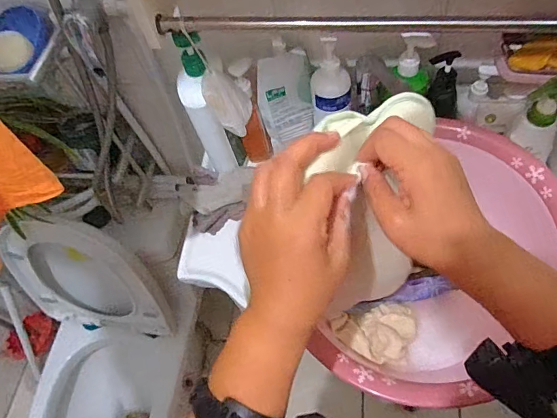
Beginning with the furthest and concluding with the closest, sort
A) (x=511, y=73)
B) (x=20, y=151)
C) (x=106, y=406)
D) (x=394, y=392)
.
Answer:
(x=106, y=406) > (x=511, y=73) > (x=394, y=392) > (x=20, y=151)

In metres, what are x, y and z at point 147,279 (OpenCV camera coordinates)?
(-0.294, 0.161, 0.979)

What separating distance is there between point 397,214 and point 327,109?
422 mm

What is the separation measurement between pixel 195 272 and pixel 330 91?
37.2 centimetres

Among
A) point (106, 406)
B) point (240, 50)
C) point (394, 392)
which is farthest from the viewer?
point (106, 406)

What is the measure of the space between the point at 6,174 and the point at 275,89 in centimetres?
43.8

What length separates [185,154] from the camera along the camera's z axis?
0.950m

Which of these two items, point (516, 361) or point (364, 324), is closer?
point (516, 361)

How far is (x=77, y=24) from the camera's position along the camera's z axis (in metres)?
0.627

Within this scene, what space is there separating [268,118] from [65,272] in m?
0.680

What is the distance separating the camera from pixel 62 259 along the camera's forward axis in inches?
40.54

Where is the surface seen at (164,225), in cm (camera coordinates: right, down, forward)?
(-27.2, 4.0, 105.0)

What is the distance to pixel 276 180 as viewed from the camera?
0.295m

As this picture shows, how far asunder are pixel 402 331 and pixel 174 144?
2.036ft

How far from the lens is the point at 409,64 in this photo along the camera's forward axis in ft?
2.033

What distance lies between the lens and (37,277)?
1.068 metres

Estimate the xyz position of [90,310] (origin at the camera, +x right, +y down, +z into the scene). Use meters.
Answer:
(-0.494, 0.270, 1.162)

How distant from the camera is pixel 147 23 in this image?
1.807ft

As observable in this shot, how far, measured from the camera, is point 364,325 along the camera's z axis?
0.577 m

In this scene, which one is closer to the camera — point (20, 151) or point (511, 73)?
point (20, 151)

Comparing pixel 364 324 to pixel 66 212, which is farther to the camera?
pixel 66 212

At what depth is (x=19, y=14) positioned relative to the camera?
2.225 ft

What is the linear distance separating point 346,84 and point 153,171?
0.526m
